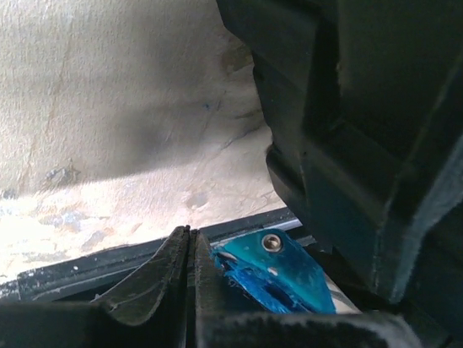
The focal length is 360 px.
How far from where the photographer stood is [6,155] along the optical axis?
0.12m

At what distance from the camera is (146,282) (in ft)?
0.29

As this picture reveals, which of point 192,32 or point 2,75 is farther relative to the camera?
point 192,32

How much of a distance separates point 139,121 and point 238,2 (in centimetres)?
6.2

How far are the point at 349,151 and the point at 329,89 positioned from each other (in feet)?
0.05

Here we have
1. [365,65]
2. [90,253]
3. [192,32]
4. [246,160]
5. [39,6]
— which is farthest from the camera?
[246,160]

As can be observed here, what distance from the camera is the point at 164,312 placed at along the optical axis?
71 mm

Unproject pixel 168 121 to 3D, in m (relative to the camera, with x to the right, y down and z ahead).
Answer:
(-0.027, -0.022, 0.154)

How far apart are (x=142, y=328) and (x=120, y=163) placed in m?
0.11

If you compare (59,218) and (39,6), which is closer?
(39,6)

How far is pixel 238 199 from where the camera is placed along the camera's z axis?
0.22 m

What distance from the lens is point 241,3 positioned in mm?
106

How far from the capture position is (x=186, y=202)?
19.3 centimetres

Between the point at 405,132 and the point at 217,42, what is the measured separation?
0.311 feet

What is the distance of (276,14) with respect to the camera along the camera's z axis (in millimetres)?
91

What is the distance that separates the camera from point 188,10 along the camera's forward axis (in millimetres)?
128

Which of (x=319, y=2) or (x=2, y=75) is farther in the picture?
(x=2, y=75)

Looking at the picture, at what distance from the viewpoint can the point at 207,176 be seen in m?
0.19

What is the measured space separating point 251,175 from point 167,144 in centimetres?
6.4

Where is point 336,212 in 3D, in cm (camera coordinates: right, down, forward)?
(2.9, 1.1, 10.2)

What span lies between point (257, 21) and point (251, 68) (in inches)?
2.31

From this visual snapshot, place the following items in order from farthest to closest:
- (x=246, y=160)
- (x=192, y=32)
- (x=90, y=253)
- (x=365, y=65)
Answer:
(x=246, y=160), (x=90, y=253), (x=192, y=32), (x=365, y=65)

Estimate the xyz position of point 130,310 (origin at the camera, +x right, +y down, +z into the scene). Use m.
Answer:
(-0.019, 0.026, 0.068)
